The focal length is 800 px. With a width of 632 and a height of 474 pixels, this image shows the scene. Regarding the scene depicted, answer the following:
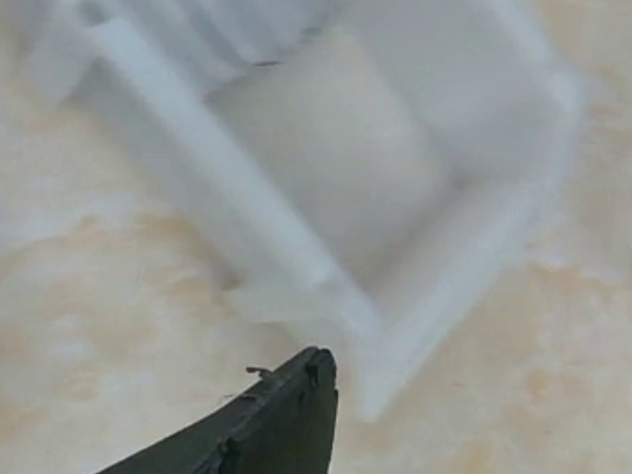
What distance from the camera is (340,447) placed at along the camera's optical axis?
0.980 ft

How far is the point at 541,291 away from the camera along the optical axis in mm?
346

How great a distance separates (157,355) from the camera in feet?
0.908

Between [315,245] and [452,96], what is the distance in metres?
0.111

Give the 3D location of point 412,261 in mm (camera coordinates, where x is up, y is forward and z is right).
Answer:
(-9, 303, 38)

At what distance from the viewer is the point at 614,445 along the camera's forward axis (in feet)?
1.166

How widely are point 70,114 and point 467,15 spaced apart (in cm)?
13.2

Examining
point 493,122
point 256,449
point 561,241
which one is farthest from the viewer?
point 561,241

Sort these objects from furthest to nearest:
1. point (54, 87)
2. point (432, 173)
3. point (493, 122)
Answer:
point (432, 173), point (493, 122), point (54, 87)

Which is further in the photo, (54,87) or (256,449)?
(54,87)

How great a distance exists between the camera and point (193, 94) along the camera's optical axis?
0.694 ft

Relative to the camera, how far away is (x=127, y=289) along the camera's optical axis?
10.85 inches

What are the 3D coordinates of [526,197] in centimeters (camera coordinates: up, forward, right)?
(1.5, 29.1, 7.9)

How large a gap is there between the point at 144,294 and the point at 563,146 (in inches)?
6.11

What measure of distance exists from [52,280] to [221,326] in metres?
0.054

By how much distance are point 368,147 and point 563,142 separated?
3.04 inches

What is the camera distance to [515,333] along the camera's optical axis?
0.338 meters

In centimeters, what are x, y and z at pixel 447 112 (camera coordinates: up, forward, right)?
(4.9, 31.1, 5.2)

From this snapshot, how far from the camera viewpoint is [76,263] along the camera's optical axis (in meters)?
0.271

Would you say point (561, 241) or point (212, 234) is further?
point (561, 241)

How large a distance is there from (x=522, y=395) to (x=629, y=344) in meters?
0.071

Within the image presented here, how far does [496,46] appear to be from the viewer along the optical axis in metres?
0.268

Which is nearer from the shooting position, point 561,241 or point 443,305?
point 443,305
